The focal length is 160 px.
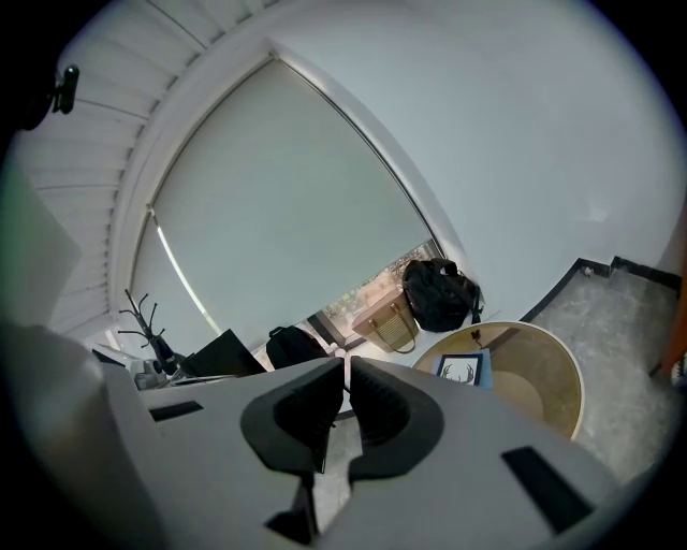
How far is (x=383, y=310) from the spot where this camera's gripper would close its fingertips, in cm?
78.7

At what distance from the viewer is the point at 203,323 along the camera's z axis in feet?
3.97

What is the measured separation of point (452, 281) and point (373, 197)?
606 mm

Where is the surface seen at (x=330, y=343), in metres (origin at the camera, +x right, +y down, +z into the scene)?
(-0.120, 0.492, 1.144)

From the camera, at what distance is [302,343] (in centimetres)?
99.7

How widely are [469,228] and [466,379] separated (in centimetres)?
62.6

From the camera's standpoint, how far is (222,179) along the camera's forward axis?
889 mm

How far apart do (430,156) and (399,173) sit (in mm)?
228

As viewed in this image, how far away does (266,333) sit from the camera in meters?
1.14

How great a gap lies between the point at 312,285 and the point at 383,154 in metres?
0.89

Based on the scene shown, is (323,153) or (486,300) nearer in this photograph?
(486,300)

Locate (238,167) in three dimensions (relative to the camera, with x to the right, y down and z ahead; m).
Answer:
(-0.732, -0.747, 0.862)

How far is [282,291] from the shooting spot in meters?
1.04

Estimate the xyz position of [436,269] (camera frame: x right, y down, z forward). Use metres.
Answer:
(0.387, -0.032, 0.646)

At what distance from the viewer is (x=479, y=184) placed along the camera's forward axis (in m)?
0.57

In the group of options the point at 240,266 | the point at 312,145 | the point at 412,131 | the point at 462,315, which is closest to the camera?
the point at 412,131

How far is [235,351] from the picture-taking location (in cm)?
85.0

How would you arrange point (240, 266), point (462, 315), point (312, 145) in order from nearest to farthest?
point (462, 315)
point (312, 145)
point (240, 266)

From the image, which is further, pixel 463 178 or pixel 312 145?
pixel 312 145

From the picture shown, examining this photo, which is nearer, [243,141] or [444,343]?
[444,343]

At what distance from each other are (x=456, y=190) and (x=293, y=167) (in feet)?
2.93

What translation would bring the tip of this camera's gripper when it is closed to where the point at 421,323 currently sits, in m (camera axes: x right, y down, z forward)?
(0.399, 0.194, 0.681)

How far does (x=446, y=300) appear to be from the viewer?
1.960 ft

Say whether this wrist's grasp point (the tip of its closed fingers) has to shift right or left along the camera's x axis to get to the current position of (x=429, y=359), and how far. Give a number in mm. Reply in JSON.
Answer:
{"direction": "right", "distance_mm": 379}

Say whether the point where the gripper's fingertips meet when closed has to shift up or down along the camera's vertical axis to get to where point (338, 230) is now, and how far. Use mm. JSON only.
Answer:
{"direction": "up", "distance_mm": 319}

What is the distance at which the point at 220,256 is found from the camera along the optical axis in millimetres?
1026

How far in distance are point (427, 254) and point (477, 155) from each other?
0.66 m
